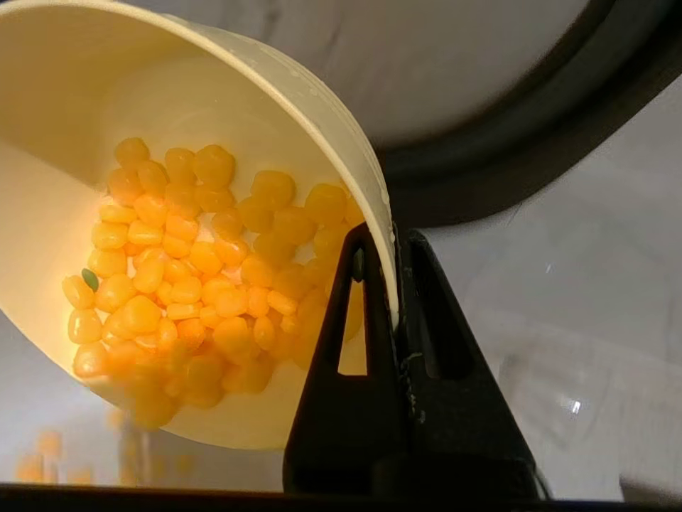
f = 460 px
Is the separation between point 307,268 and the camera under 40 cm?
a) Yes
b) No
a

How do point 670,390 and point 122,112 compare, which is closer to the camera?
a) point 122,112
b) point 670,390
a

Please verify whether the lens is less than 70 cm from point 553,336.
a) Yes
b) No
a

